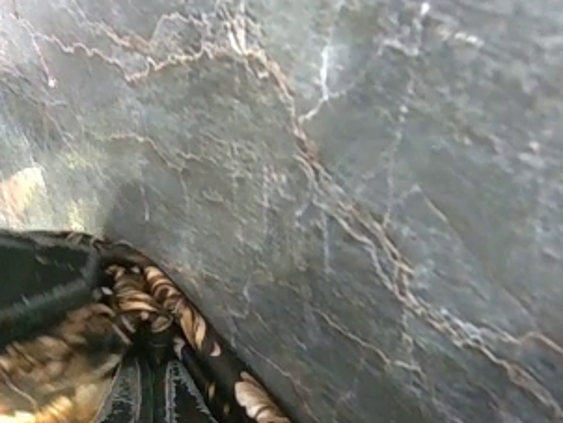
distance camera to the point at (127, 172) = 12.8 cm
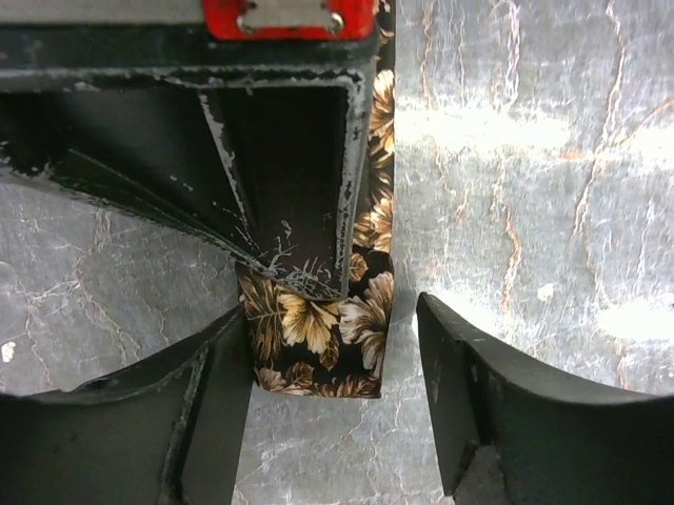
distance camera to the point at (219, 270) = 15.0 cm
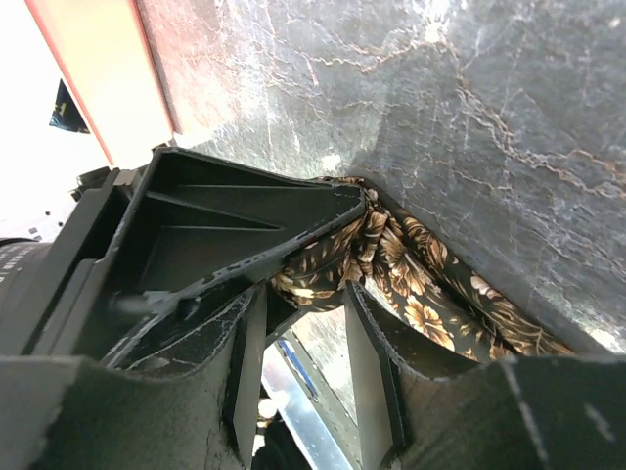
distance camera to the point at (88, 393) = 3.5 cm
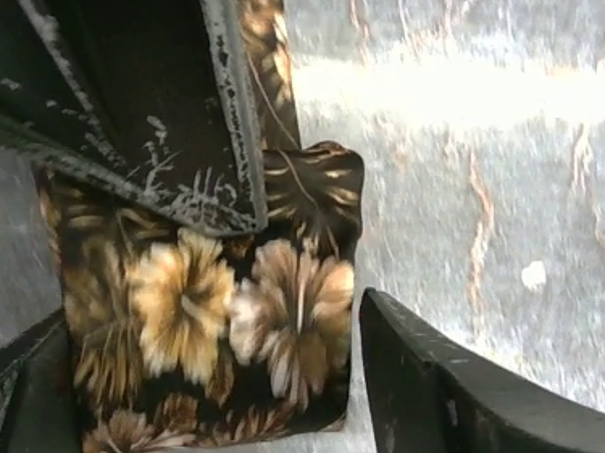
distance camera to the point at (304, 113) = 16.4 cm
